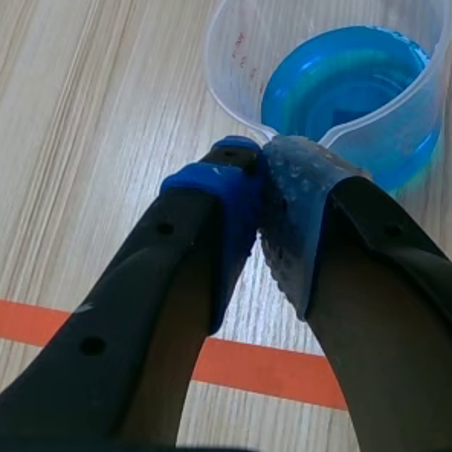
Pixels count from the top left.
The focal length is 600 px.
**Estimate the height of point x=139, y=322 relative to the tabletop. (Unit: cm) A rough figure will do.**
approximately 20 cm

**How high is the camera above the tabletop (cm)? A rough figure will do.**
approximately 26 cm

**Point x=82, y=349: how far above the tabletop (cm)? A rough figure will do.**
approximately 20 cm

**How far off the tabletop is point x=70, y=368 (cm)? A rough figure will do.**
approximately 20 cm

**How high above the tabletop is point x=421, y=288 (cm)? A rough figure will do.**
approximately 18 cm

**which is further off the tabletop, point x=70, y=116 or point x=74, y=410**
point x=74, y=410

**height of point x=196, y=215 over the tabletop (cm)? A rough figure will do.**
approximately 18 cm

